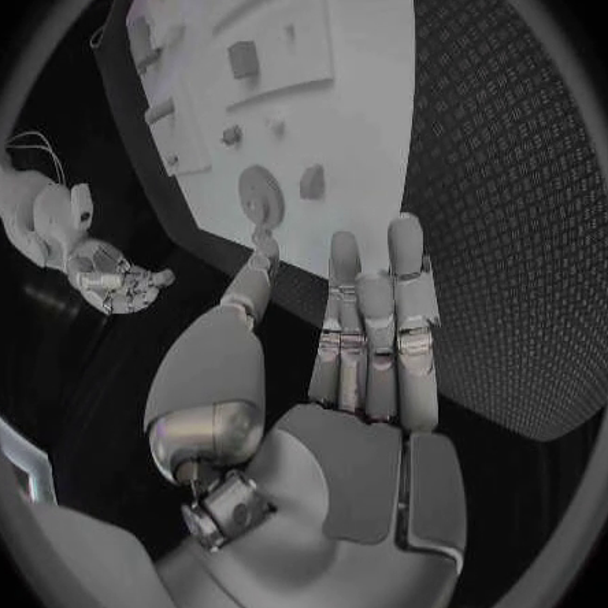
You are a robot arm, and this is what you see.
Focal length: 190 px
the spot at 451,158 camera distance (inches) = 3.3
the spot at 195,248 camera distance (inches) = 18.2
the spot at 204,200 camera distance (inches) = 10.8
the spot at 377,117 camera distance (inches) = 3.6
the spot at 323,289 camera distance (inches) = 9.8
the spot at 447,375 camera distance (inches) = 8.0
